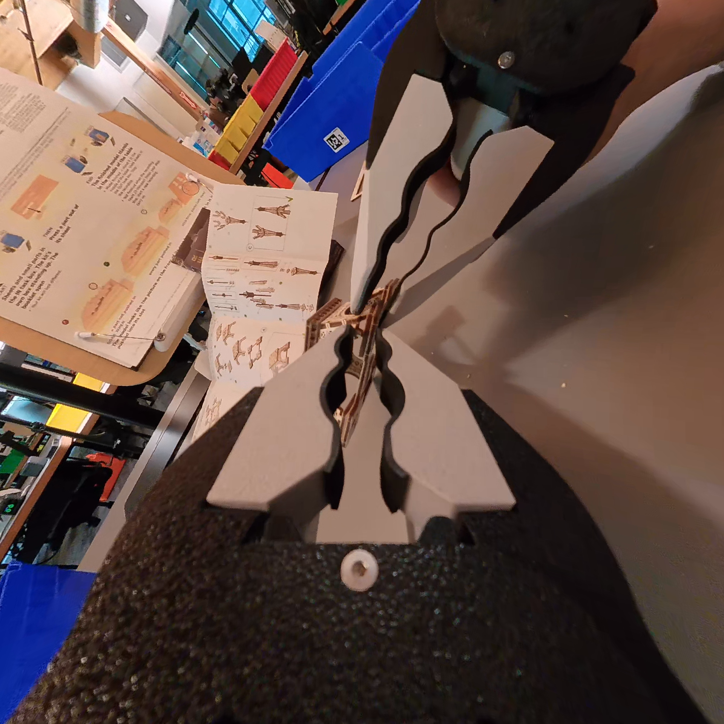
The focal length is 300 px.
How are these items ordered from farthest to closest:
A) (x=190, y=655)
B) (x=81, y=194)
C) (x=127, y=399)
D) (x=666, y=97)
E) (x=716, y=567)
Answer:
(x=127, y=399), (x=81, y=194), (x=666, y=97), (x=716, y=567), (x=190, y=655)

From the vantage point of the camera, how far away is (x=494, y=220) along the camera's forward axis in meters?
0.128

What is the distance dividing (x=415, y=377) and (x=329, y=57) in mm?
774

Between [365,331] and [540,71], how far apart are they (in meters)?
0.120

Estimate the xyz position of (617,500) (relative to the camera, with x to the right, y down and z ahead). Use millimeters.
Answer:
(103, 56, 123)

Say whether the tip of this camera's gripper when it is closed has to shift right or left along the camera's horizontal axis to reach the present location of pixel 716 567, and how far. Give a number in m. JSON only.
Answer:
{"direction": "right", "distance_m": 0.117}

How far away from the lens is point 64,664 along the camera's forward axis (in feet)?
0.141

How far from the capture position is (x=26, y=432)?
203.3 centimetres

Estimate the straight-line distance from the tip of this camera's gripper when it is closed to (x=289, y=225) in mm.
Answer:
288

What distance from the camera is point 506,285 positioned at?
7.95 inches

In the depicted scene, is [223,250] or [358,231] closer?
[358,231]

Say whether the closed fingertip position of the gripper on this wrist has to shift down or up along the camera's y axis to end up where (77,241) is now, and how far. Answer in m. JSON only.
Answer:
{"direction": "up", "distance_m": 0.137}

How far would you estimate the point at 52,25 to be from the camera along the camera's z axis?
423.9cm

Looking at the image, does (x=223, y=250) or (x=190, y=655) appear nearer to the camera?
(x=190, y=655)

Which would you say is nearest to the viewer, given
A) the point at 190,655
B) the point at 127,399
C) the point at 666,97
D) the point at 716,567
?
the point at 190,655

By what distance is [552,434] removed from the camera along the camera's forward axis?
5.80 inches

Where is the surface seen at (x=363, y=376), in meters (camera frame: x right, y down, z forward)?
(0.001, 0.008, 0.156)

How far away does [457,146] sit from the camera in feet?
0.506

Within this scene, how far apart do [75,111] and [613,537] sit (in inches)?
26.96

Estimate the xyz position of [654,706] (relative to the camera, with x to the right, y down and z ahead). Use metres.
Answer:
(0.037, 0.044, 0.038)

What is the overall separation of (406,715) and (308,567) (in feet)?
0.071

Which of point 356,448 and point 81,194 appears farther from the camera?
point 81,194

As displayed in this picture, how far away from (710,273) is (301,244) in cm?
34.8

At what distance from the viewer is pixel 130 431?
2.230 m

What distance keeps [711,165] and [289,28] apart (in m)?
4.844

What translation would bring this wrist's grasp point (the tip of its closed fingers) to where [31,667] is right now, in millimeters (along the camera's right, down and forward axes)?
(-306, 297, 129)

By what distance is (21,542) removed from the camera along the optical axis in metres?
1.421
